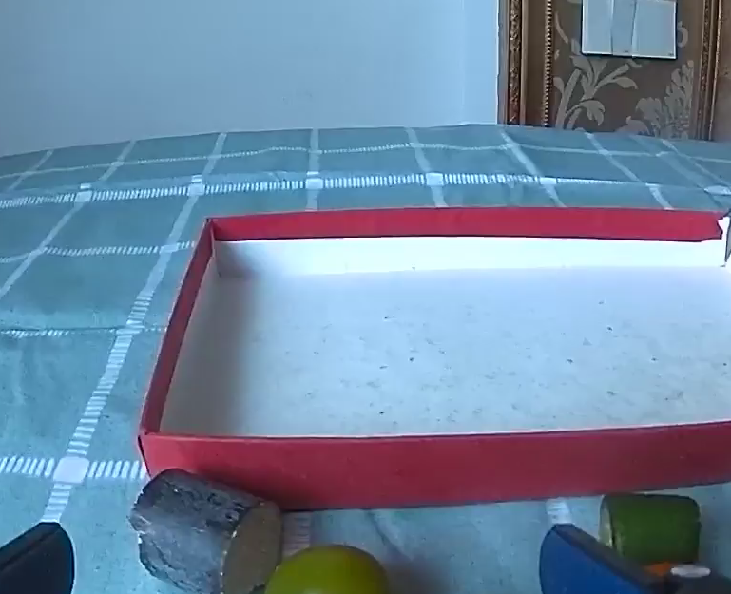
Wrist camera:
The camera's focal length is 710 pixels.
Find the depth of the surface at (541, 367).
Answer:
30.9 centimeters
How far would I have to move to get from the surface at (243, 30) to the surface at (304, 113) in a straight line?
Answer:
13.8 centimeters
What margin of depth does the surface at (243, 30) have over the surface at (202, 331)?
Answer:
51.8 centimeters
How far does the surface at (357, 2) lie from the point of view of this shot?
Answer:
87.0 centimeters
